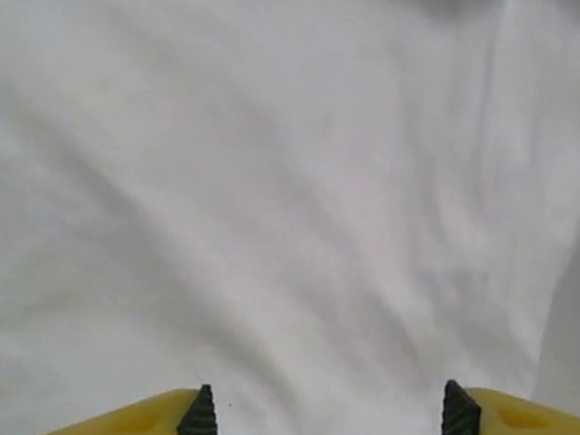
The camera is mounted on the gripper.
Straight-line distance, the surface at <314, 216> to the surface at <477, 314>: 12.1 centimeters.
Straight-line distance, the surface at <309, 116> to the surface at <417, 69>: 4.9 centimeters.
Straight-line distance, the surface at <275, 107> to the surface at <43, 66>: 7.8 centimeters.
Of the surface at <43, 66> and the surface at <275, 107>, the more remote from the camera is the surface at <275, 107>.
